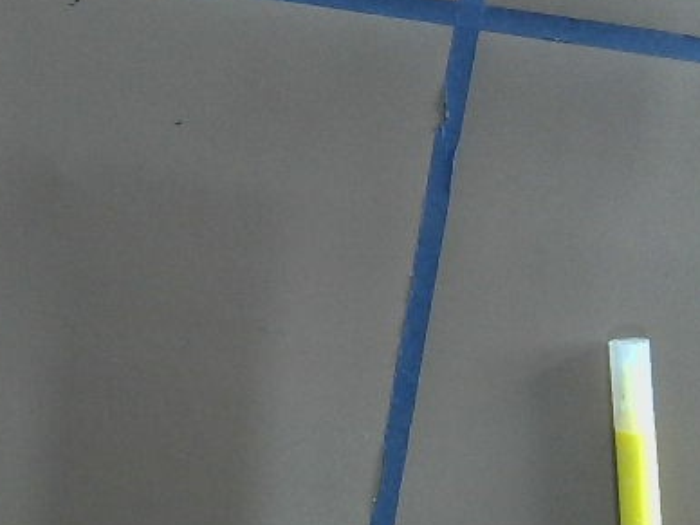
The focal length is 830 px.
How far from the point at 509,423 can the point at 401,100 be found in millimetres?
139

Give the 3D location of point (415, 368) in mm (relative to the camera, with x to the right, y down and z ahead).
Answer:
(27, 44, 344)

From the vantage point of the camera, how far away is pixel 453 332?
13.49 inches

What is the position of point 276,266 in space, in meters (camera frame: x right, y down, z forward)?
(-0.030, 0.001, 0.342)

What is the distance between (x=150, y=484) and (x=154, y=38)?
185mm

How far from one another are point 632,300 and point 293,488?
0.158 metres

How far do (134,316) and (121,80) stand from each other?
9.7cm

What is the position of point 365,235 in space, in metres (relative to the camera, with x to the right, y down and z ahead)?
(0.006, -0.011, 0.341)

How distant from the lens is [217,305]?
34.3cm

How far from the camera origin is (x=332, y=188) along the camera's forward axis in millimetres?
340

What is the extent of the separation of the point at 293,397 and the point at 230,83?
0.132 metres

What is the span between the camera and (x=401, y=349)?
0.343 metres

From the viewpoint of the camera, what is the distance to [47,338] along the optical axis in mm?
344

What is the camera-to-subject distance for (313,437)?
0.345 metres

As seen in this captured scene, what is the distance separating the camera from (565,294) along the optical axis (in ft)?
1.120

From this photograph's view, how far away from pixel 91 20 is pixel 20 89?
1.60 inches

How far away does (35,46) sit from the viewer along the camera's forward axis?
33.9 cm

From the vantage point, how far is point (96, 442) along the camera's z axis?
0.346m
